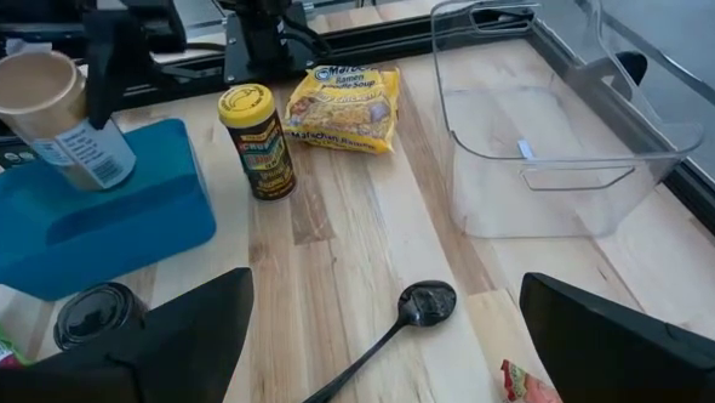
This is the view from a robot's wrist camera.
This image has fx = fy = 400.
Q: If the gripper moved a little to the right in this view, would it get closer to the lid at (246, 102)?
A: No.
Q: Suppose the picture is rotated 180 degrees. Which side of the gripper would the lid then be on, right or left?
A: Right.
